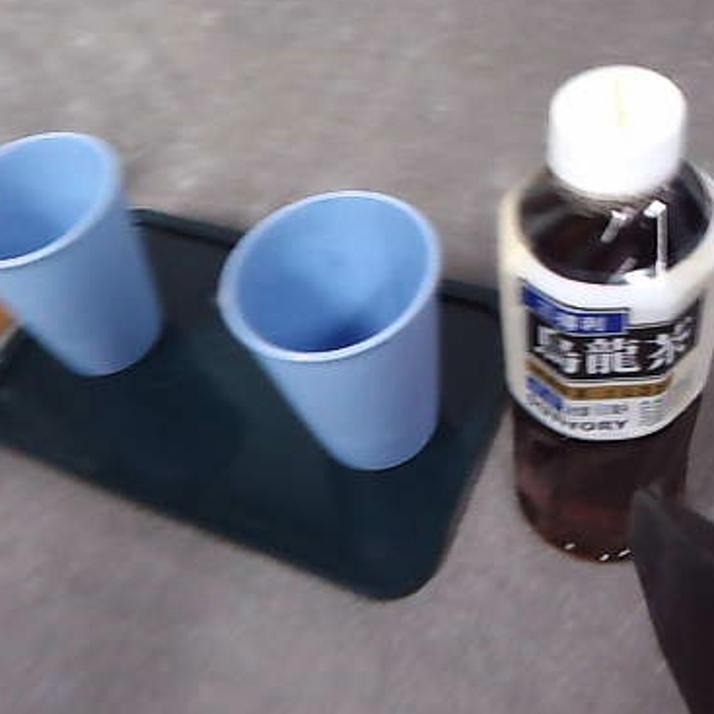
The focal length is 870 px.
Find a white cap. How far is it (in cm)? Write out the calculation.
Pixel: (617, 117)
Opposite edges: (548, 129), (682, 135)
Apparent size = sqrt((682 - 548)^2 + (135 - 129)^2) = 134 px
Real size ≈ 3.1 cm
Distance = focal length * real size / apparent size = 870 * 3.1 / 134 = 20.1 cm
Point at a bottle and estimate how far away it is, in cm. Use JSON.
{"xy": [613, 236], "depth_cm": 22.6}
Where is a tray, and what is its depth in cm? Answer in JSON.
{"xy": [185, 434], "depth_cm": 42.5}
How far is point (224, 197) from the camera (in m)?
0.523
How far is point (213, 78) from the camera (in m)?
0.597
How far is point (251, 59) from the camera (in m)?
0.600
